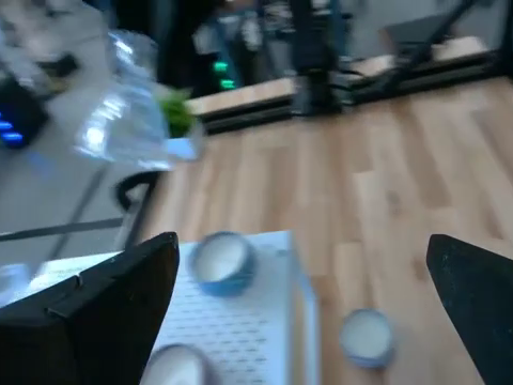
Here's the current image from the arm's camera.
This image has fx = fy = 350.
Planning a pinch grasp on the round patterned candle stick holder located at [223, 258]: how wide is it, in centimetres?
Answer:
~6.1 centimetres
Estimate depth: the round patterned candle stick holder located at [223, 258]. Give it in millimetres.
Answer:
~321 millimetres
